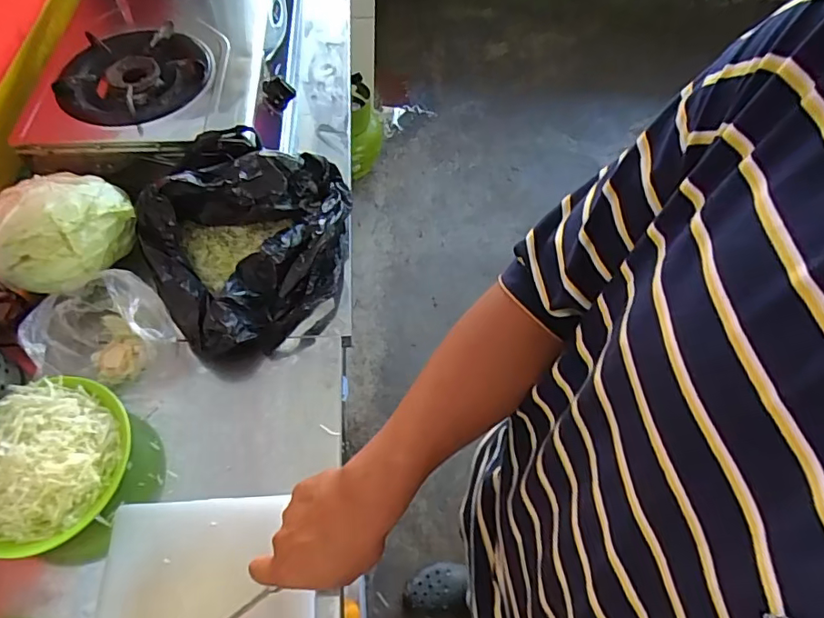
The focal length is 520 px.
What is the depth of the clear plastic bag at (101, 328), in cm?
61.3
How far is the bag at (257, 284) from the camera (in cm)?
66.7
